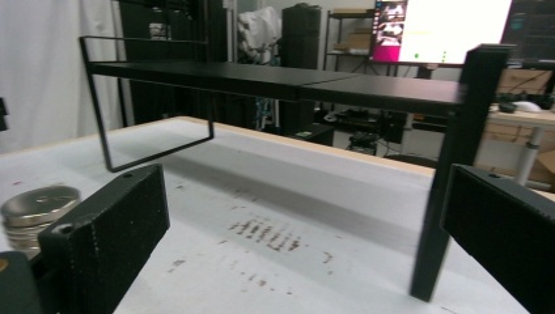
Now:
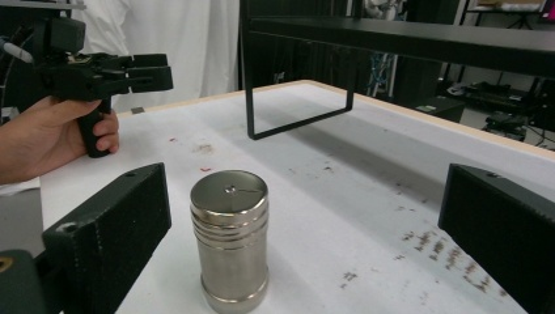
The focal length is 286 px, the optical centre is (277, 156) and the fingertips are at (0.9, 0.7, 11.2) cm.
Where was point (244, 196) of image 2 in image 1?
[54, 202]
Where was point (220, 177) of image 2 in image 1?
[35, 192]
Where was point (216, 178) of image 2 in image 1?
[31, 193]
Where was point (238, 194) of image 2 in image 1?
[49, 201]
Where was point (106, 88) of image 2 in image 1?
out of view
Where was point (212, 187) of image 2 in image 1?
[24, 200]
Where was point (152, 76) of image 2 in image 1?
out of view
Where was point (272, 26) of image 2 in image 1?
[112, 70]
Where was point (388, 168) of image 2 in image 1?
[232, 179]
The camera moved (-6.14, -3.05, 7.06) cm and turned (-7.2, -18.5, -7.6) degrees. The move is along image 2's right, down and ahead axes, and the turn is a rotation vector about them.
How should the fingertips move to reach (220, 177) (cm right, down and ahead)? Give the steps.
Match in image 1: (35, 192)
Lens distortion: too large to triangulate
Depth by eye ≈ 15.9 cm
Right of the camera = (x − centre x) × depth ÷ focal length = (220 − 277) × 15.9 ÷ 286 = -3.2 cm
Down from the camera = (y − centre y) × depth ÷ focal length = (177 − 156) × 15.9 ÷ 286 = 1.2 cm
Offset = (right, down, depth) − fingertips = (-3.2, 1.2, 15.9) − (0.9, 0.7, 11.2) = (-4.1, 0.5, 4.7) cm
Would closing now pinch that exact spot? no
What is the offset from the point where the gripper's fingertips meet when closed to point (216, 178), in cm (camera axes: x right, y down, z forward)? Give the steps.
Match in image 1: (31, 193)
Lens distortion: small
With the camera's turn undone = (31, 193) rotated by (7.2, 18.5, 7.6) degrees = (160, 132)
Parallax in x = 160 − 216 = -56 px
Pixels from centre = 160 − 277 = -117 px
Depth = (focal length × move right − pixels from centre × move ahead) ÷ parallax = (286 × (-6.14) − (-117) × 7.06) ÷ (-56) = (-1756.04 − (-826.02)) ÷ (-56) = -930.02 ÷ (-56) = 16.6 cm
Right of the camera = (x − centre x) × depth ÷ focal length = (216 − 277) × 16.6 ÷ 286 = -3.5 cm
Down from the camera = (y − centre y) × depth ÷ focal length = (178 − 156) × 16.6 ÷ 286 = 1.3 cm
Offset = (right, down, depth) − fingertips = (-3.5, 1.3, 16.6) − (0.9, 0.7, 11.2) = (-4.4, 0.6, 5.4) cm
Would closing now pinch that exact spot? no
